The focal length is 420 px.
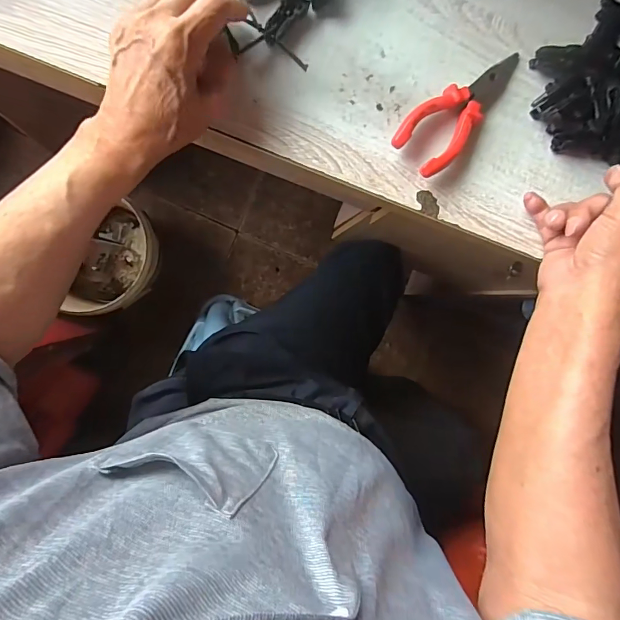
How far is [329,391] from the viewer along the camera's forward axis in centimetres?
49.5

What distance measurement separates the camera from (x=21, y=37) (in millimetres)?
319

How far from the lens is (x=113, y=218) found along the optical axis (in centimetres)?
96.4

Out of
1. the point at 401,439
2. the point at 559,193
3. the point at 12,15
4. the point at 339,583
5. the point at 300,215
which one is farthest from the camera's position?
the point at 300,215

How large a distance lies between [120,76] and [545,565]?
0.456 meters

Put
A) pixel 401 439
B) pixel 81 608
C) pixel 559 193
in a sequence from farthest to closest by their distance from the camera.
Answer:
pixel 401 439 > pixel 559 193 > pixel 81 608

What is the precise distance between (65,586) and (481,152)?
16.94 inches

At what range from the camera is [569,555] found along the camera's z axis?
29.5 centimetres

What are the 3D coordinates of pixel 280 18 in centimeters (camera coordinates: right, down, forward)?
(-2.6, -25.1, 34.4)

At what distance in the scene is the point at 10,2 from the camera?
31.8 centimetres

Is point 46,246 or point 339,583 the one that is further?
point 46,246

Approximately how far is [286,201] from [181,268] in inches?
13.19

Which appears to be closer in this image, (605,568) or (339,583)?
(339,583)

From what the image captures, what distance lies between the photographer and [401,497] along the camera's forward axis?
0.397 meters

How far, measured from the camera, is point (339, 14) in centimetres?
35.9

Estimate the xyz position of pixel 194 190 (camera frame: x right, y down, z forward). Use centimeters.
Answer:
(-30.5, -31.7, 107.2)

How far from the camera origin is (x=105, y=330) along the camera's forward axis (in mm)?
1061

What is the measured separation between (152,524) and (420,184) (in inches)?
13.14

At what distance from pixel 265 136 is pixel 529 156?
9.83 inches

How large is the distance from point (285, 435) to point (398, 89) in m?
0.331

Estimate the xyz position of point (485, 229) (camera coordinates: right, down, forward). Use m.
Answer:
(0.163, -0.076, 0.391)

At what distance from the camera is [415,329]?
3.698 feet

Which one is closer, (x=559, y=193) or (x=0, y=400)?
(x=0, y=400)
